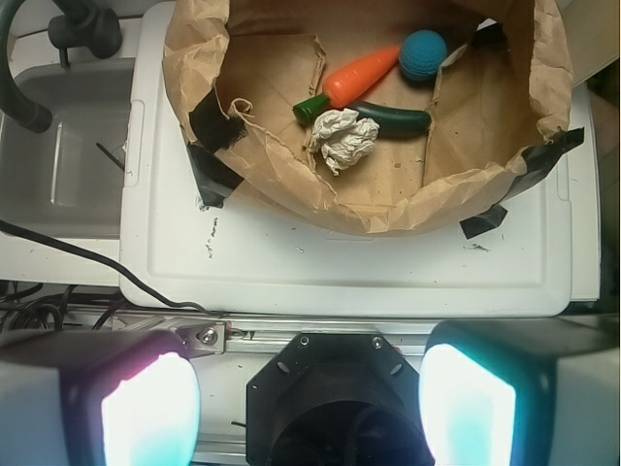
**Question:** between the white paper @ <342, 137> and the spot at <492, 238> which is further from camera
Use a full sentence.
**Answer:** As for the white paper @ <342, 137> and the spot at <492, 238>, the farther away is the spot at <492, 238>.

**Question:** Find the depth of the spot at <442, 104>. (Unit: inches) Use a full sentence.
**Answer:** From the lens, the spot at <442, 104> is about 10.9 in away.

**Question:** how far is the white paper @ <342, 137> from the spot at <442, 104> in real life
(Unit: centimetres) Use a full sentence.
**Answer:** As the crow flies, the spot at <442, 104> to the white paper @ <342, 137> is 11.2 cm.

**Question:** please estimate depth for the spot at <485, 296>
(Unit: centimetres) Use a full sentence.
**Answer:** In camera coordinates, the spot at <485, 296> has a depth of 27.3 cm.

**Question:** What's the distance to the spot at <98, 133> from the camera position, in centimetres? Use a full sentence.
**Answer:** The range from the camera to the spot at <98, 133> is 36.0 cm.

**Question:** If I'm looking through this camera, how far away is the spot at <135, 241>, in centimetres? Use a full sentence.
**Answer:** The z-distance from the camera to the spot at <135, 241> is 28.5 cm.

